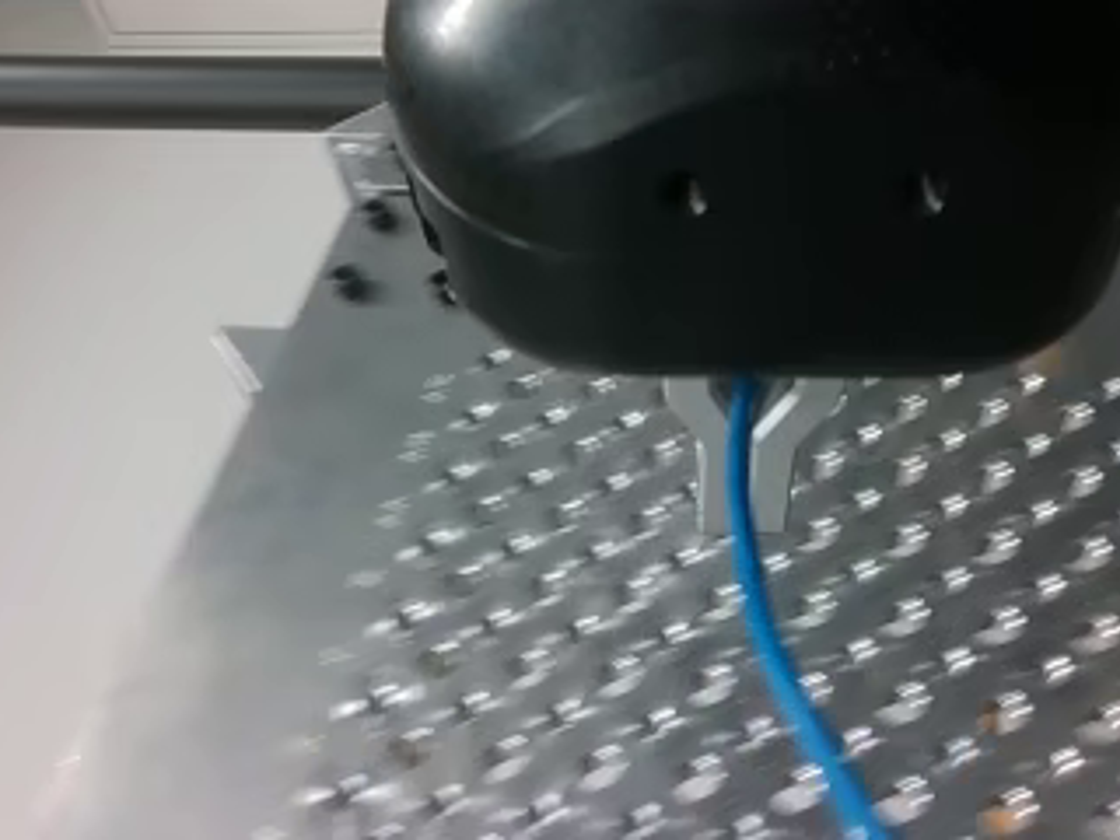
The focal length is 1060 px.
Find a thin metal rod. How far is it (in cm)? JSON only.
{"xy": [243, 96], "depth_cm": 44.2}
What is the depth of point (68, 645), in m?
1.09
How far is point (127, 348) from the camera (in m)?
1.31
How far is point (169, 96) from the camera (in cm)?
44.6
